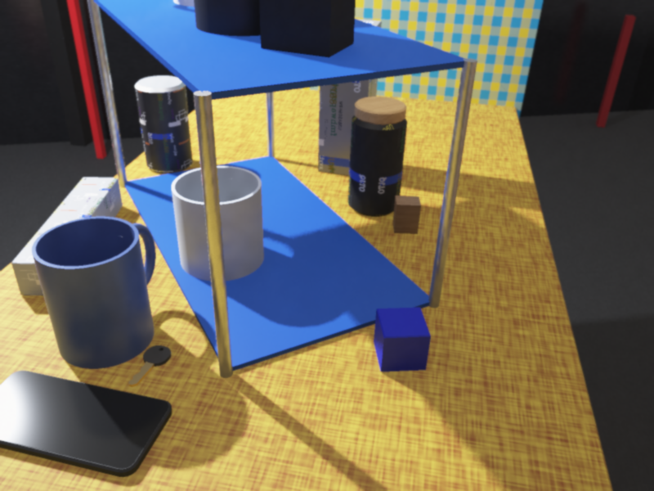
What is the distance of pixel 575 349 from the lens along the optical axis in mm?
539

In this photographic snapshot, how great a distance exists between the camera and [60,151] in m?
2.852

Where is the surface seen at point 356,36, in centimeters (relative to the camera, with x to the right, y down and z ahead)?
(2.7, -18.7, 52.9)

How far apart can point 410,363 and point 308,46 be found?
0.274 meters

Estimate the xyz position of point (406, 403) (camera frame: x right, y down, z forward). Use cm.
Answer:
(6.5, 12.7, 47.8)

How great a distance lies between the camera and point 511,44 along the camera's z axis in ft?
3.552

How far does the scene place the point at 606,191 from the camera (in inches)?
103.78

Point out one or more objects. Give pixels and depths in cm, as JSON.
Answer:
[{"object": "key", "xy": [151, 361], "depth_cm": 50.6}, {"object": "mug", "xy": [98, 294], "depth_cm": 46.5}]

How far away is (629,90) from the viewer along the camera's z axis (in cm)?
354.1

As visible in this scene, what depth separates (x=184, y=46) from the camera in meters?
0.481

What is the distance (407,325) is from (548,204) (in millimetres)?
2198

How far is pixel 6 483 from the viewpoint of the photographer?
40.5 cm

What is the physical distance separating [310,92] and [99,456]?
903 millimetres

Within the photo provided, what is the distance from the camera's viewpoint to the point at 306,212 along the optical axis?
74.0 cm

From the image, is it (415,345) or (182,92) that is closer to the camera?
(415,345)

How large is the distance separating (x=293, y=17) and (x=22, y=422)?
0.368 meters

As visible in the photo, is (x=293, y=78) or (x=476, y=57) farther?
(x=476, y=57)

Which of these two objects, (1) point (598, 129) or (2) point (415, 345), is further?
(1) point (598, 129)
